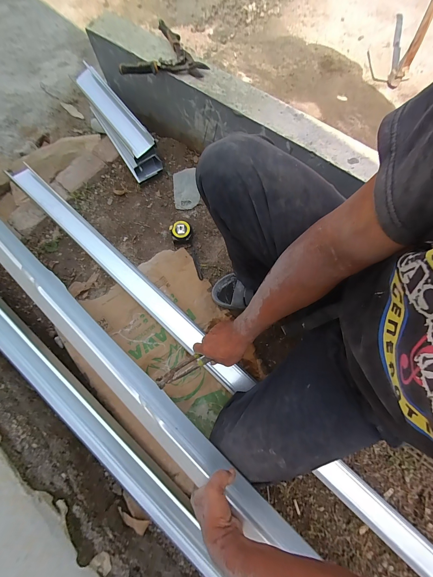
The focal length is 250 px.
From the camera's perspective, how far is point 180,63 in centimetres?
64.5

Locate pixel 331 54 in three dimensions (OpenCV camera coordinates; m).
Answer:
(0.574, -1.166, 1.220)

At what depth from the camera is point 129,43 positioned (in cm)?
68.5

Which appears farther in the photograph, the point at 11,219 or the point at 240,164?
the point at 11,219

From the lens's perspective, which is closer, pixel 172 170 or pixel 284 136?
pixel 284 136

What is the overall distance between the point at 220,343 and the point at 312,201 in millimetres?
308

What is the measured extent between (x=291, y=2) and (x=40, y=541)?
232.2 centimetres

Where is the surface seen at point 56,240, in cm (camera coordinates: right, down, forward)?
(-53.5, -16.0, 82.0)

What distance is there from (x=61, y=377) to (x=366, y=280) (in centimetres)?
67.3

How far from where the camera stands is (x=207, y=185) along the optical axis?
1.219 ft

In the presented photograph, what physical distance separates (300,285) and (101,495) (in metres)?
0.673

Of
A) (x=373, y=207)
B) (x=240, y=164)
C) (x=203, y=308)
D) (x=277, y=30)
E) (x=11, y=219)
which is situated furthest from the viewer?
(x=277, y=30)

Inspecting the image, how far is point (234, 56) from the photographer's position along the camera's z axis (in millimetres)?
1289

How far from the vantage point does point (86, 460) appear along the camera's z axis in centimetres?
61.5

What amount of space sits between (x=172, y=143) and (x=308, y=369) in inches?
33.97

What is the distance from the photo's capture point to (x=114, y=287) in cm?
75.5

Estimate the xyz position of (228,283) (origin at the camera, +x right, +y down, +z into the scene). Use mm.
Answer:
(38, -16, 752)

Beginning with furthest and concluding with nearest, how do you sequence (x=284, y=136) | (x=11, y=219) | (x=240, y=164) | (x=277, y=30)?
(x=277, y=30)
(x=11, y=219)
(x=284, y=136)
(x=240, y=164)

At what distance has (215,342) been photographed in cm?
50.5

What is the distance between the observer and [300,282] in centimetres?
35.5

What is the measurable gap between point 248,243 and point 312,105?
1.139 meters

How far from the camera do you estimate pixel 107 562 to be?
0.473m
